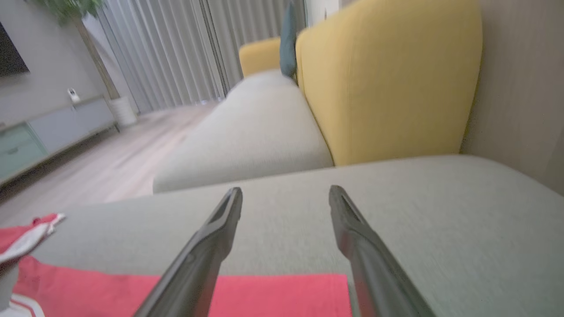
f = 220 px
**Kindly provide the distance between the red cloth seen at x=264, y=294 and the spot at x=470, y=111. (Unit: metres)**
0.60m

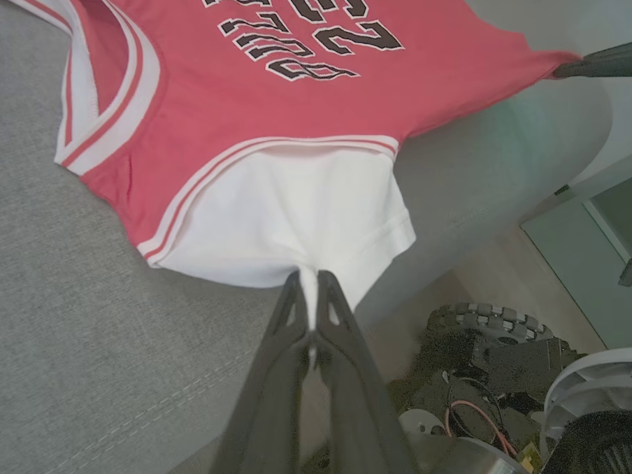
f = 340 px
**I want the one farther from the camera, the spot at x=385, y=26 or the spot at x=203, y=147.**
the spot at x=385, y=26

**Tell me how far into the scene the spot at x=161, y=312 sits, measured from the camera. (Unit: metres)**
0.18m

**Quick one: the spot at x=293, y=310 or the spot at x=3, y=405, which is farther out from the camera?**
the spot at x=3, y=405

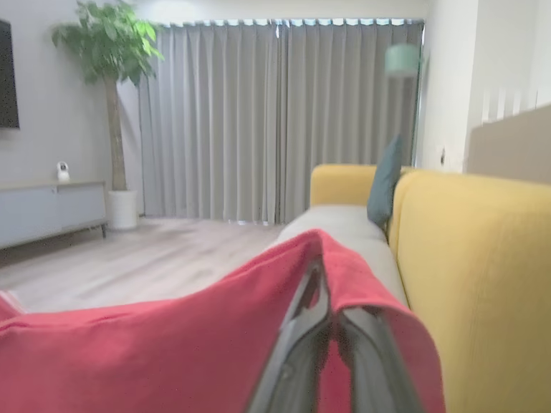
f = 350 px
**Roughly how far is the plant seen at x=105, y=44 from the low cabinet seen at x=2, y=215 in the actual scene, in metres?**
1.67m

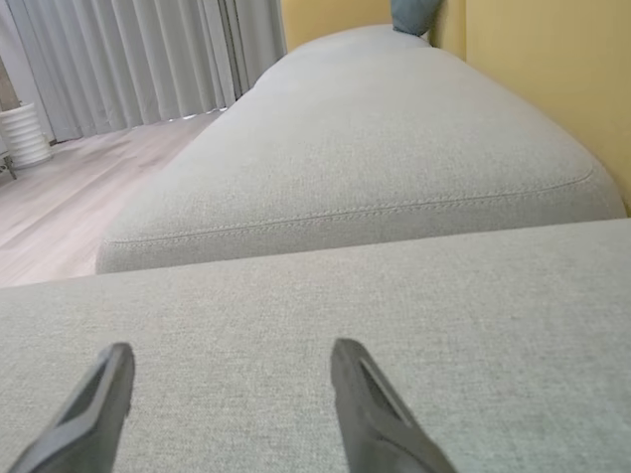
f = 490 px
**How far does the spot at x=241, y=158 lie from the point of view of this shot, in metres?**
0.63m

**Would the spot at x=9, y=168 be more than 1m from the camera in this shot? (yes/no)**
yes

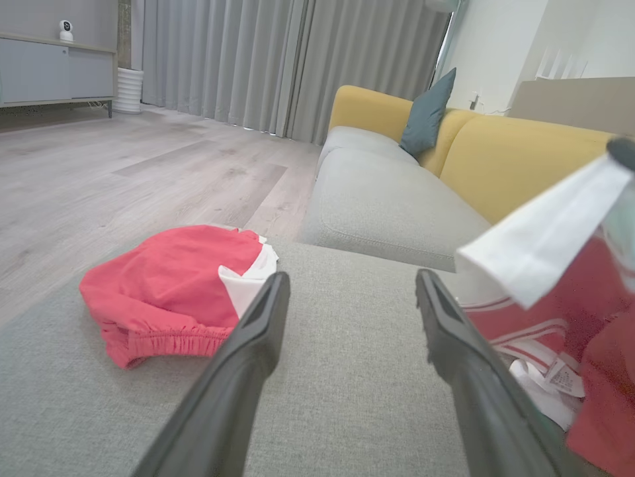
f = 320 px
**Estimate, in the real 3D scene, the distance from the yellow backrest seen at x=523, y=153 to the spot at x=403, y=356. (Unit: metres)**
0.94m

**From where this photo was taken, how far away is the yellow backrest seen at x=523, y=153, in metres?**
0.96m

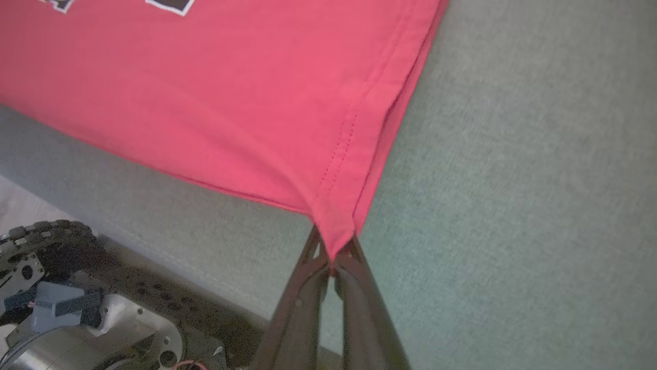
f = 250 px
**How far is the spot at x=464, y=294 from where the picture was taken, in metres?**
0.15m

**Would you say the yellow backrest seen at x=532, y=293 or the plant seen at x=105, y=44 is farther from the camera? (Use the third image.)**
the plant

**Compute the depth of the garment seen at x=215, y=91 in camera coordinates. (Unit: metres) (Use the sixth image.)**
0.15m

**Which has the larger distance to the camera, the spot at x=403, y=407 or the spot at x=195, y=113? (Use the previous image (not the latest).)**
the spot at x=195, y=113

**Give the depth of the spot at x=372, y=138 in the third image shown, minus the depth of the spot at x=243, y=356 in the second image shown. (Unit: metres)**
3.42m

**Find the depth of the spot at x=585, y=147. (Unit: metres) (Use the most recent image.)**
0.14m

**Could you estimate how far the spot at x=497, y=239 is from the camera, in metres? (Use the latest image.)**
0.15m

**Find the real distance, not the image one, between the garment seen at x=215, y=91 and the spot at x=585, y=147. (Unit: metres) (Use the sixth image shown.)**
0.22m

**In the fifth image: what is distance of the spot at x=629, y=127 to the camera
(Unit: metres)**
0.92m

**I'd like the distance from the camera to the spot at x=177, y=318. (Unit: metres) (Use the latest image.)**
0.40m

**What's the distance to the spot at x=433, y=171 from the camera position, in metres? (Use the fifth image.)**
1.76m

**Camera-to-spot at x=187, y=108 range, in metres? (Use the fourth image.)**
3.69m

